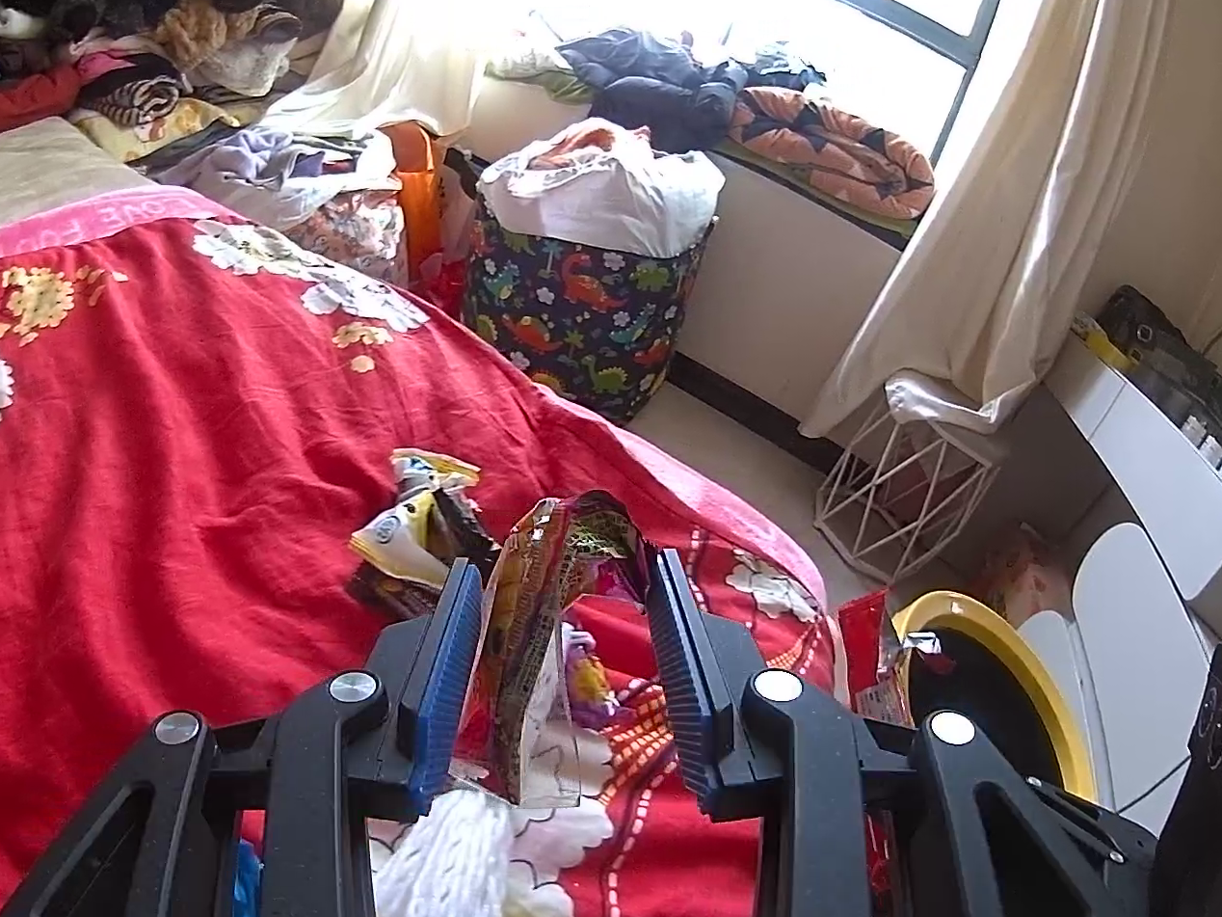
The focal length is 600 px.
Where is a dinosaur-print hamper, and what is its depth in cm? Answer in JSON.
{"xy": [587, 319], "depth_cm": 118.6}
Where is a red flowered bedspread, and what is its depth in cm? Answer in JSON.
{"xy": [89, 459], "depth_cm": 23.7}
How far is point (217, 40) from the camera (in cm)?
105.7
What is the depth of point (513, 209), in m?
1.101
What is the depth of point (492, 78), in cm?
147.8
